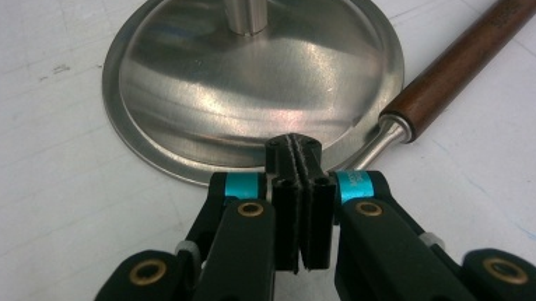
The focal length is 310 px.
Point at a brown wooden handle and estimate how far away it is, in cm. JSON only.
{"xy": [428, 94], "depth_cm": 12.0}
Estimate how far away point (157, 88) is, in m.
0.14
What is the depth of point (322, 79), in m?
0.14
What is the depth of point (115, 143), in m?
0.13
